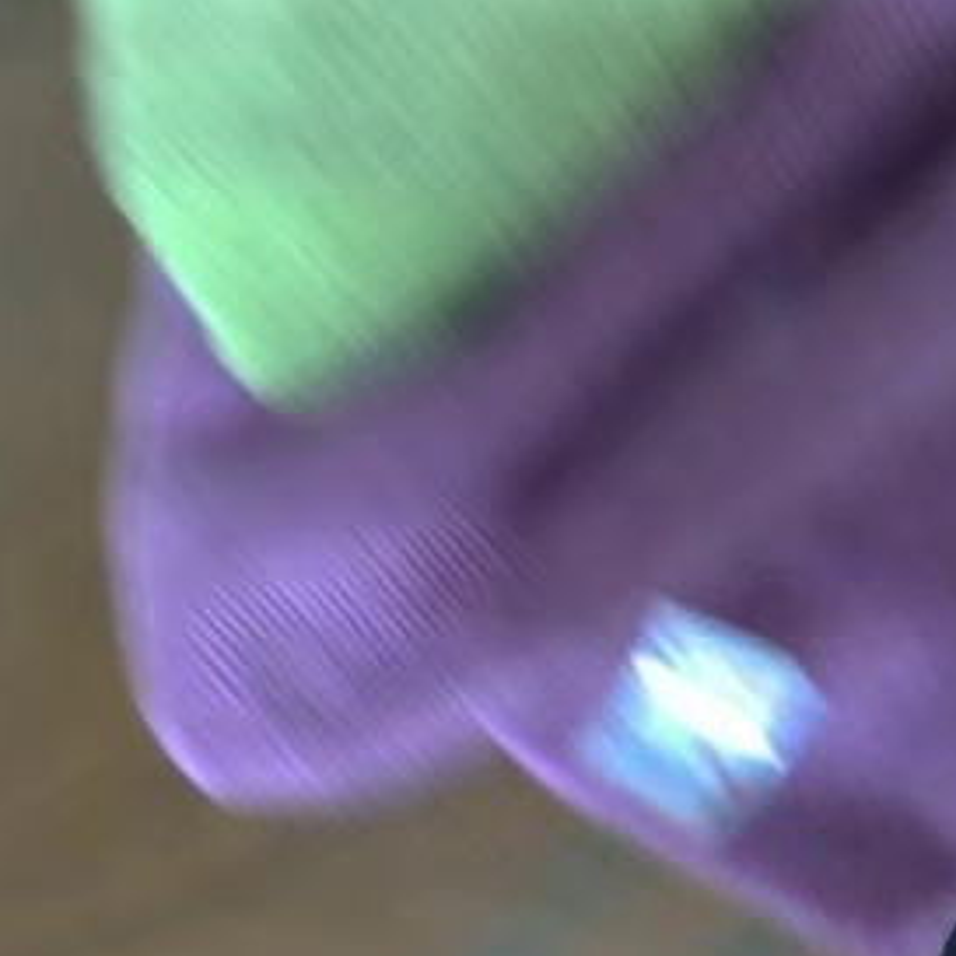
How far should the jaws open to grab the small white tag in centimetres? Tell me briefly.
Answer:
Best guess: 2.7 cm.
